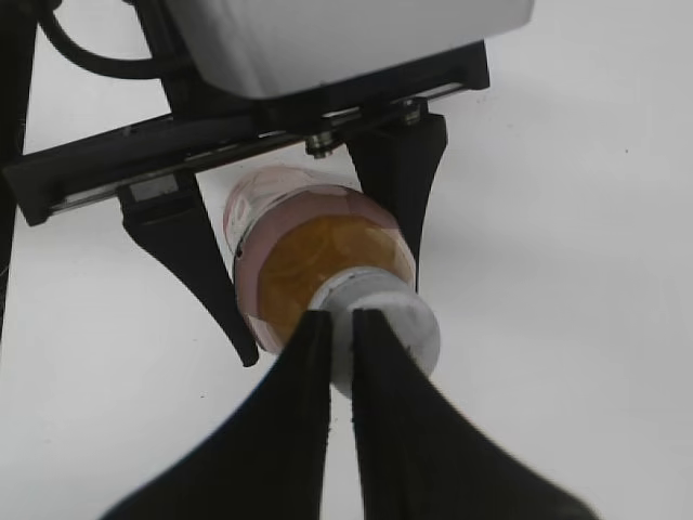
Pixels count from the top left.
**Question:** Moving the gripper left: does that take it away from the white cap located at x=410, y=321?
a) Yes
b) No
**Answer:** a

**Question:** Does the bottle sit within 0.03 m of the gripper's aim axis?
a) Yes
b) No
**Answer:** a

